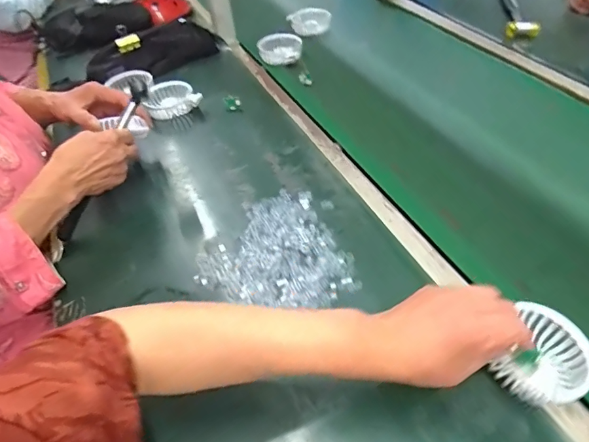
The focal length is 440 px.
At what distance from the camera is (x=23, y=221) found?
1.642ft

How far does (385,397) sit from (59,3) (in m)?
1.317

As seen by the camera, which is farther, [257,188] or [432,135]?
[432,135]

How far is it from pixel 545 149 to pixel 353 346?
0.616m

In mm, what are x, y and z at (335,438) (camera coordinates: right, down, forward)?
(37, 197, 396)

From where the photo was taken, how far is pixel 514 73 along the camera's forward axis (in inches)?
30.77

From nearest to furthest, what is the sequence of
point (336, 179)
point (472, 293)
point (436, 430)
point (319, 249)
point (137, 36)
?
point (472, 293), point (436, 430), point (319, 249), point (336, 179), point (137, 36)

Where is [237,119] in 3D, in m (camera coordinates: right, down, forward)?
(-0.102, -0.181, 0.776)

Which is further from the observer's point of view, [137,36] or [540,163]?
[137,36]

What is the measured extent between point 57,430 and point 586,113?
0.806 meters

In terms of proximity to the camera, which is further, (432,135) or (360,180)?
(432,135)

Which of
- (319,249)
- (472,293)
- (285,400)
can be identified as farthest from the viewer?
(319,249)

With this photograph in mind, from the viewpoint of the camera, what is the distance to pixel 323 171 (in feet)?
2.101

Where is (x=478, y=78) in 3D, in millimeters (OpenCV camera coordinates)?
(359, -278, 851)

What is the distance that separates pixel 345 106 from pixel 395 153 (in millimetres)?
147

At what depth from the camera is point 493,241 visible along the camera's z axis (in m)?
0.861

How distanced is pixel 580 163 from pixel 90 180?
75.3 centimetres

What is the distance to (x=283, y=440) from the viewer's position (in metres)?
0.400

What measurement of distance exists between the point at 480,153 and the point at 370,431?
63.2 cm

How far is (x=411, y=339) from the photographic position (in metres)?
0.329

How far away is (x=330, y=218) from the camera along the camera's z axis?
58.0cm

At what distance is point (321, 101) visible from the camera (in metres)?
0.930

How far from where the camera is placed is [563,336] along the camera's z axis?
416 millimetres
